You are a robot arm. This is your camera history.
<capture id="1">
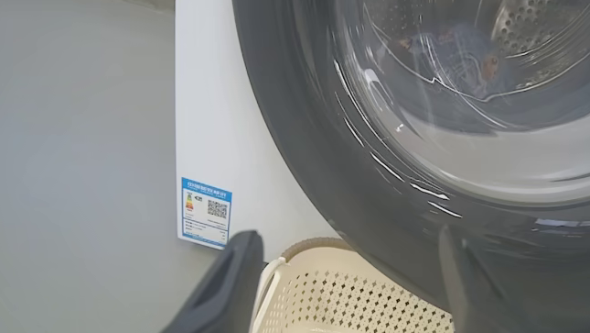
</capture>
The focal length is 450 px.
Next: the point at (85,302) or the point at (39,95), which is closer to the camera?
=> The nearer one is the point at (85,302).
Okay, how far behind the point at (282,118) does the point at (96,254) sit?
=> I'd say 0.184 m.
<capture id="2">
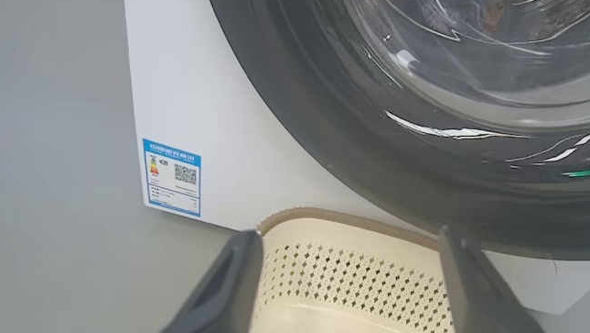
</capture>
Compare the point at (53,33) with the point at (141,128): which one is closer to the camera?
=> The point at (141,128) is nearer.
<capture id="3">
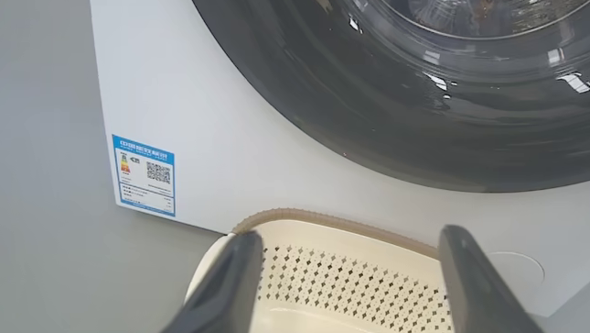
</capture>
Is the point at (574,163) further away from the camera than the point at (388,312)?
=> No
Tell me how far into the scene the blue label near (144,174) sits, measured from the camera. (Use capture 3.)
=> Somewhere near 0.519 m.
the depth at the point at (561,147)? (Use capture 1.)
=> Approximately 0.435 m.
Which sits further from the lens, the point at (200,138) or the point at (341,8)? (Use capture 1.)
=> The point at (200,138) is deeper.
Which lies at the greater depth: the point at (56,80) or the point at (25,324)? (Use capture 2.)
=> It's the point at (56,80).
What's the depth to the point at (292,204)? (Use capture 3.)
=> Looks like 0.500 m.
